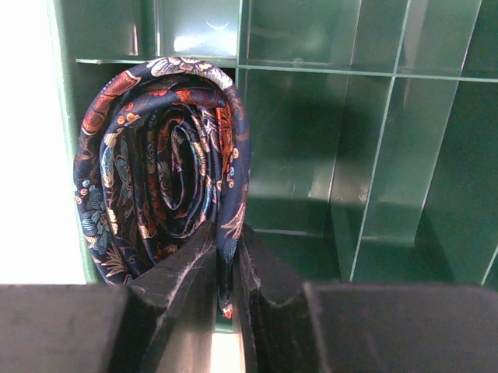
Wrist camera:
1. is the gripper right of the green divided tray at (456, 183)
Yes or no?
no
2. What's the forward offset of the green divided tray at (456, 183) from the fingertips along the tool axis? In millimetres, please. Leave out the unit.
34
